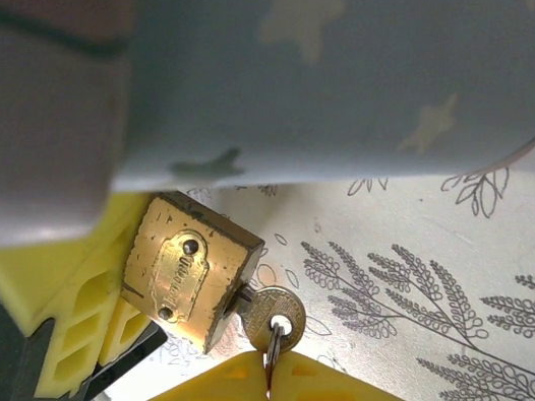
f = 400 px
Query: How broad is the small brass padlock?
Result: 1.0in
Query: What distance separates the small brass padlock from the camera?
Result: 3.2in
Query: What is the depth value of the key located at (257, 306)?
Result: 3.5in
